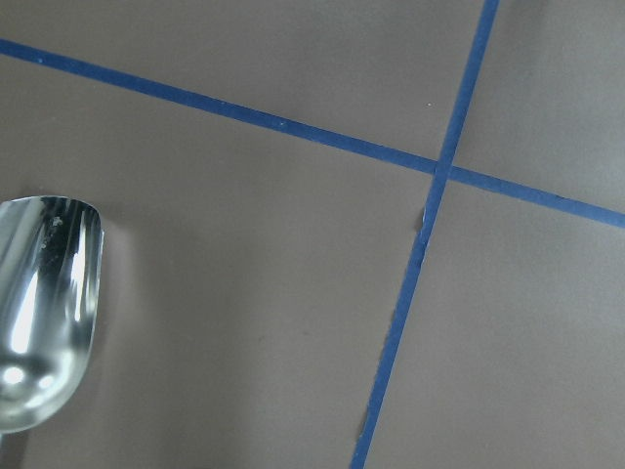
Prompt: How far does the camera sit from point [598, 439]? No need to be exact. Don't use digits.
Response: thirty-four centimetres

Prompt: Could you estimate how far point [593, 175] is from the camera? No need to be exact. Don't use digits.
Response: thirty-three centimetres

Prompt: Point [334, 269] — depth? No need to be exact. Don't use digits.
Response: thirty-two centimetres

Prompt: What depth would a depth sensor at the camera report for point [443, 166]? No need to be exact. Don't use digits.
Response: thirty-two centimetres

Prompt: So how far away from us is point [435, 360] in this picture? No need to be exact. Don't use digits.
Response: thirty-three centimetres

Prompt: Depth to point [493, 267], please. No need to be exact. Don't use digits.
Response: thirty-three centimetres

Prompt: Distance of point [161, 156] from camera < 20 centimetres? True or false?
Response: false

